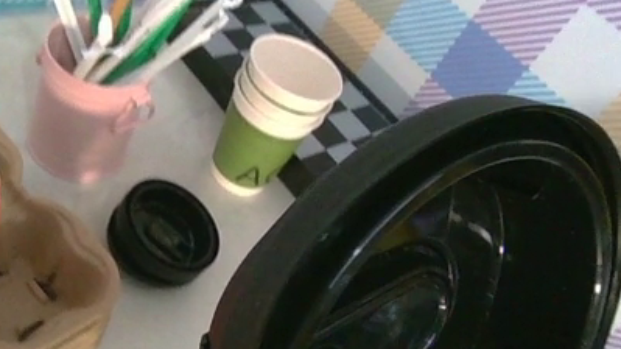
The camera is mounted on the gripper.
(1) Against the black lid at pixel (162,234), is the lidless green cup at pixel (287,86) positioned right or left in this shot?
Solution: right
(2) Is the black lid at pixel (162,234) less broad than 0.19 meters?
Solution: yep
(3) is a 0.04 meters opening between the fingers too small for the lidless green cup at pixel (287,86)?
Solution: yep
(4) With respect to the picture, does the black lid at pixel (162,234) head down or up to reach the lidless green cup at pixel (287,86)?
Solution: up
